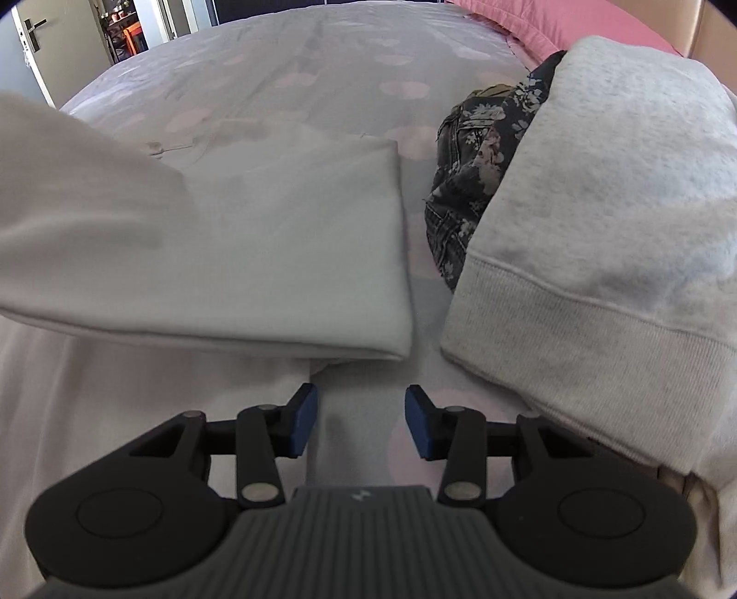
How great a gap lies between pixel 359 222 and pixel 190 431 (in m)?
0.179

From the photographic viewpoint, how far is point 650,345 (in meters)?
0.122

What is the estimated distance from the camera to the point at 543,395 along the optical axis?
0.521ft

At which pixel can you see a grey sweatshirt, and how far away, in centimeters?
(598, 207), 13.9 centimeters

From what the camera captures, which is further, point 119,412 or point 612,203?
point 119,412

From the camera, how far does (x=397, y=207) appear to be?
239mm

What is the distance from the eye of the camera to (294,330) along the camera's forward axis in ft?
0.536

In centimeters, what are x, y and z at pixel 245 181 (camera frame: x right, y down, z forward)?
(-9.4, -10.1, 24.9)

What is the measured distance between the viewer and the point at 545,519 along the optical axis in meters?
0.045

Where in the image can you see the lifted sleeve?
(79,183)

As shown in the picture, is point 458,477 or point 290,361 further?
point 290,361

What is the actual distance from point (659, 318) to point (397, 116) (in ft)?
1.154

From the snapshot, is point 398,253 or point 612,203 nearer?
point 612,203

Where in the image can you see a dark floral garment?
(474, 157)

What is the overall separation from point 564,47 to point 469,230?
1.880ft

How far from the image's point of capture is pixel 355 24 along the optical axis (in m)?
0.668

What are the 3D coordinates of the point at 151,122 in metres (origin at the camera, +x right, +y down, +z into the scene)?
(-0.352, -0.309, 0.427)

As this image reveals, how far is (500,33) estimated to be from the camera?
63.9cm

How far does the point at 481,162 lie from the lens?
0.605 feet

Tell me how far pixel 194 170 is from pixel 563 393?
39.5 centimetres
